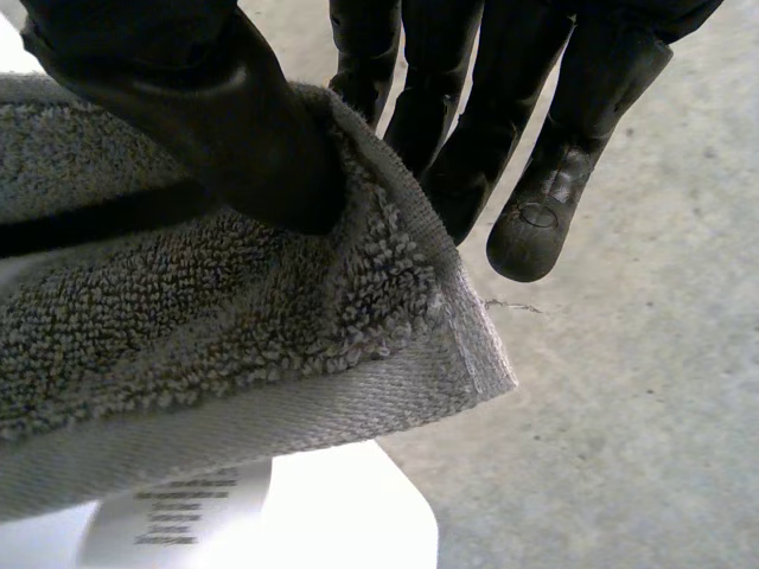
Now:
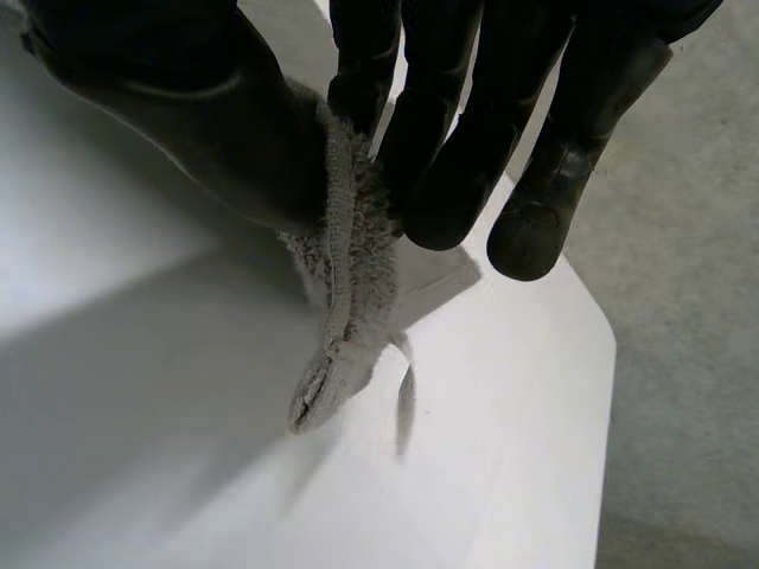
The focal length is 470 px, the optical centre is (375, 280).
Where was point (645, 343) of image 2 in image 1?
[463, 519]
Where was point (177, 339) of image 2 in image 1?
out of view
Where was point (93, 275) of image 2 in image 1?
out of view
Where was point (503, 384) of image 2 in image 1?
out of view
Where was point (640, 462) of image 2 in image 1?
out of view
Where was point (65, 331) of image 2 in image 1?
out of view
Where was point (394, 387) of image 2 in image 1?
out of view
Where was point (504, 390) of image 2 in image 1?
out of view
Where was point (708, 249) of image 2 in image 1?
[491, 431]
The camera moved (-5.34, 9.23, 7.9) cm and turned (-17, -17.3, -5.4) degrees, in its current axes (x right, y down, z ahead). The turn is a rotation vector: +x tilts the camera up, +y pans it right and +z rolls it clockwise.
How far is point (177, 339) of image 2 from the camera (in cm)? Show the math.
Same point in image 1: out of view, so can't triangulate
Estimated depth ≈ 23.1 cm
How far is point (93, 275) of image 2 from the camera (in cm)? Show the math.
Same point in image 1: out of view, so can't triangulate
Estimated depth ≈ 21.8 cm
